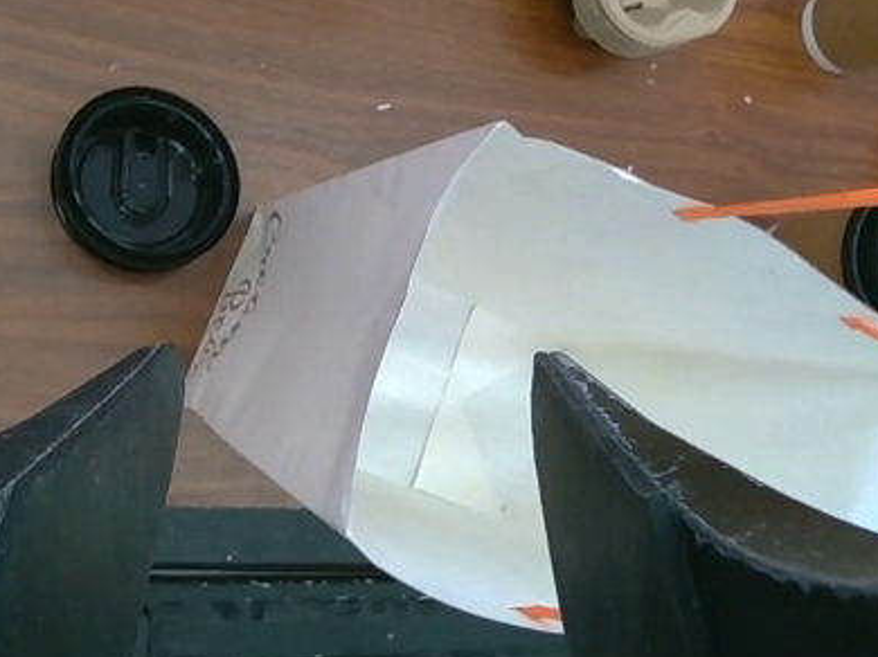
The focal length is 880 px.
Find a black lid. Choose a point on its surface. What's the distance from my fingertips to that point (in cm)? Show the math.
Where the fingertips would meet: at (353, 372), depth ≈ 14.8 cm
Black lid: at (145, 169), depth ≈ 43.6 cm
Forward = object depth − fingertip depth = 43.6 − 14.8 = 28.8 cm
Right of the fingertips ≈ -11.9 cm
Down from the fingertips ≈ -5.3 cm
Straight-line distance = √(forward² + right² + down²) = √(28.8² + (-11.9)² + (-5.3)²) = 31.6 cm
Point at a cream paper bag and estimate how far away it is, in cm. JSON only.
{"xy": [395, 298], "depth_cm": 23.3}
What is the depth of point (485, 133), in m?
0.228
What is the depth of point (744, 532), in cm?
8.0
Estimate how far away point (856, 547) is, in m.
0.077
